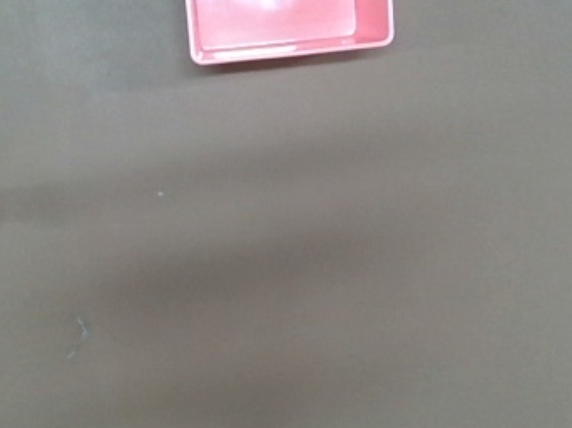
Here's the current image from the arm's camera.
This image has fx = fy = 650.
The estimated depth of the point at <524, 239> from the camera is 23.7 inches.
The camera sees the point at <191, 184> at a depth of 21.3 inches.
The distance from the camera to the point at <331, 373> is 23.7 inches.
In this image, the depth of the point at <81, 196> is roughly 20.8 inches.
